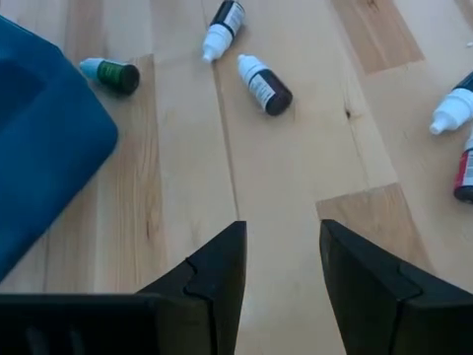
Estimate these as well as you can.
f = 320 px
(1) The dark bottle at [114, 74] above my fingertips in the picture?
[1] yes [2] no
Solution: [1]
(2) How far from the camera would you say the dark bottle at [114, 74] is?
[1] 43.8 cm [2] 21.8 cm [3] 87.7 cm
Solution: [2]
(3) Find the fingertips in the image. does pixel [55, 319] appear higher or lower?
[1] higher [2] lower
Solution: [2]
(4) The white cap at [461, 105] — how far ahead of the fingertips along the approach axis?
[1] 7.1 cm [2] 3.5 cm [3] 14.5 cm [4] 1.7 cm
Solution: [1]
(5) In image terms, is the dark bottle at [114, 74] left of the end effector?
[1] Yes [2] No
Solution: [1]
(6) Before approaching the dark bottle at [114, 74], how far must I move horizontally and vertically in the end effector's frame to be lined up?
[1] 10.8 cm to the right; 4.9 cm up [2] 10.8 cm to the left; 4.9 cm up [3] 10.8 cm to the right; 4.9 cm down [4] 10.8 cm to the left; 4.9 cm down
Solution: [2]
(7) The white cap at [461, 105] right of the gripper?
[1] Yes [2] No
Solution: [1]
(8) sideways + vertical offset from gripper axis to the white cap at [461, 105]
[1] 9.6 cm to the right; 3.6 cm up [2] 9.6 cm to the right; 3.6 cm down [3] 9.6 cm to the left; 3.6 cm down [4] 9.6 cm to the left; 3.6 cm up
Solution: [1]
